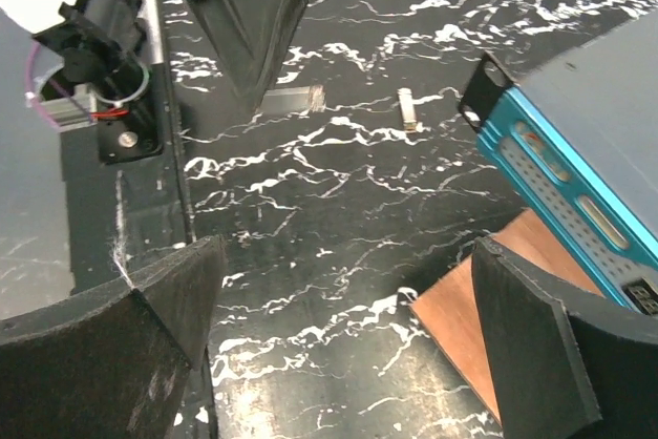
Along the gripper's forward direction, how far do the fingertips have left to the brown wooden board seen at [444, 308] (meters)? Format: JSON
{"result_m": 0.121}
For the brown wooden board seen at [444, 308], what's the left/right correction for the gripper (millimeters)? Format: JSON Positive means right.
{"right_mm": 85}
